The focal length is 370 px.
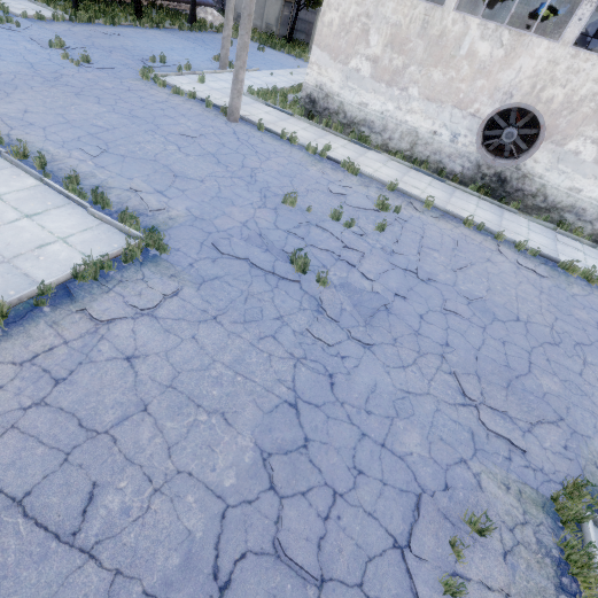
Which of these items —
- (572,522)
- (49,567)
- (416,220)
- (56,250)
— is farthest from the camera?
(416,220)

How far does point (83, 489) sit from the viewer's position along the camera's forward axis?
422 cm

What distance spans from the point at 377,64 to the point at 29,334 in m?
15.8

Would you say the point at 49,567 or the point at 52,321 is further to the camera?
the point at 52,321

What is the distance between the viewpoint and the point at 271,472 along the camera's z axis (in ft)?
16.2

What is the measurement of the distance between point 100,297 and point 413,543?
5.90 m

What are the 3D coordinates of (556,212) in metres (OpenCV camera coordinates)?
(10.16, -3.44, 14.70)

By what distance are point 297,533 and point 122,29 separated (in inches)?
1107

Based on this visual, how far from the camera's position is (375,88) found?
50.5ft

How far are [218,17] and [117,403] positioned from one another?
3873 cm

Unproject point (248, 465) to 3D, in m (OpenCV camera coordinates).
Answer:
(-0.67, 2.18, 4.92)

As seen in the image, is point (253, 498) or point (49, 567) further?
point (253, 498)

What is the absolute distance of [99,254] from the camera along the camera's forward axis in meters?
7.01

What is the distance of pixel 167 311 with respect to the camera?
21.1 feet

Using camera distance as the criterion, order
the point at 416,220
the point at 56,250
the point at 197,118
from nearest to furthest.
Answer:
the point at 56,250, the point at 416,220, the point at 197,118

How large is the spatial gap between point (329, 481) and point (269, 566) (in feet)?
4.10

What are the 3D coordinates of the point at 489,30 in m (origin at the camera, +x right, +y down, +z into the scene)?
(6.73, -9.54, 12.80)

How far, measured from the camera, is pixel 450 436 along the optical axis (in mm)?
6108

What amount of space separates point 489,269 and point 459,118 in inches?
294

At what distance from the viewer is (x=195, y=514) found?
4.35 m

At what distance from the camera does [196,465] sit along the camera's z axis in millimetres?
4739

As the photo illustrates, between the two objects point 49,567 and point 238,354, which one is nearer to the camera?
point 49,567

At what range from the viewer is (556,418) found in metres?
7.05
